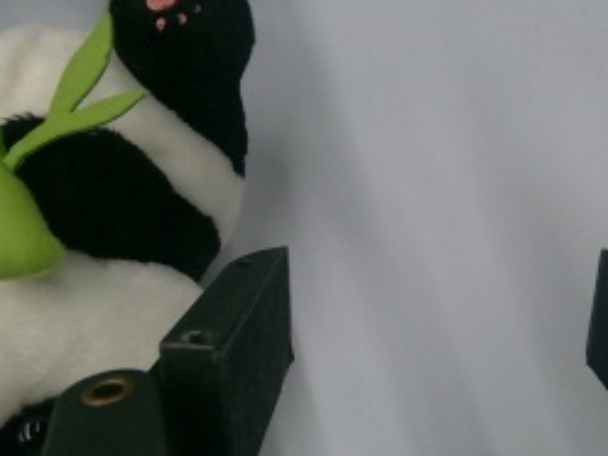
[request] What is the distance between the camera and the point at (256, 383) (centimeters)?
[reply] The point at (256, 383) lies at roughly 8.3 cm from the camera.
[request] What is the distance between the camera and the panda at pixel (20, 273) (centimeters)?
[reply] The panda at pixel (20, 273) lies at roughly 15.1 cm from the camera.
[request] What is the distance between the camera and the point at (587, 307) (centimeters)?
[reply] The point at (587, 307) lies at roughly 22.6 cm from the camera.
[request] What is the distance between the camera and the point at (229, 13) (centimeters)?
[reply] The point at (229, 13) lies at roughly 19.0 cm from the camera.
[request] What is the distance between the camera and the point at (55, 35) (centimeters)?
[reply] The point at (55, 35) lies at roughly 21.2 cm from the camera.
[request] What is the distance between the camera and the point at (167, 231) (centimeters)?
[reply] The point at (167, 231) lies at roughly 19.7 cm from the camera.
